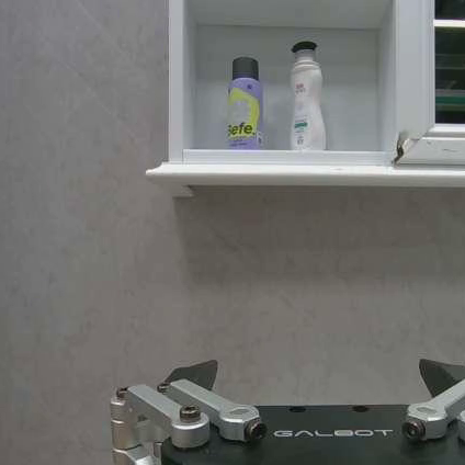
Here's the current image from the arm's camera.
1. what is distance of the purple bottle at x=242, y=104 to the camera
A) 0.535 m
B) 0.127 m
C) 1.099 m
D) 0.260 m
A
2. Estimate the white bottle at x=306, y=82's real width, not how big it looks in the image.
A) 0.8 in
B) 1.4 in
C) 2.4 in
B
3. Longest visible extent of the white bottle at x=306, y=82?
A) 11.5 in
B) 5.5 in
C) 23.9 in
B
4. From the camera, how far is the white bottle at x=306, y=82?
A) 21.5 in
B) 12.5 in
A
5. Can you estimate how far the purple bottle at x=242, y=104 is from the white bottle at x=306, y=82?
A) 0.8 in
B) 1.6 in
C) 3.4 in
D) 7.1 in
C
